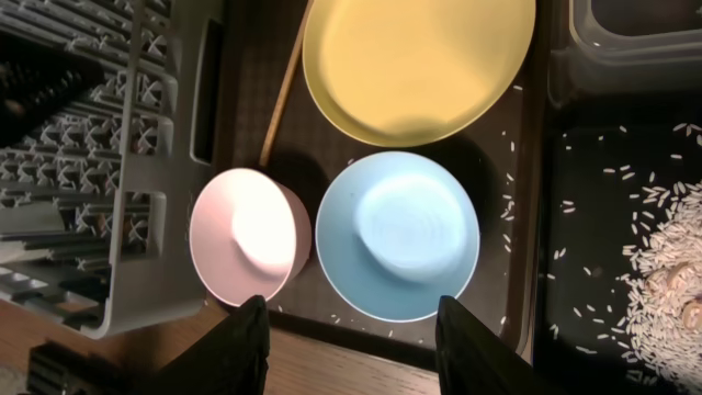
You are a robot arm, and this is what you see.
### My fingers vs the black tray at pixel 315,149: how far apart, left to right? [cm] Reply in plain English.
3.2 cm left.

### Work out how much the end effector should move sideways and vertically to point at the yellow plate at pixel 412,60. [cm] Reply in plain English.
Move 5.2 cm right and 5.1 cm up.

### To center the gripper on the light blue bowl at pixel 398,232, go left or right? Reply in plain English.
Hmm, right.

### Estimate how much forward motion is left before the fingertips draw even with the light blue bowl at pixel 398,232. [cm] Reply in plain English.
18.2 cm.

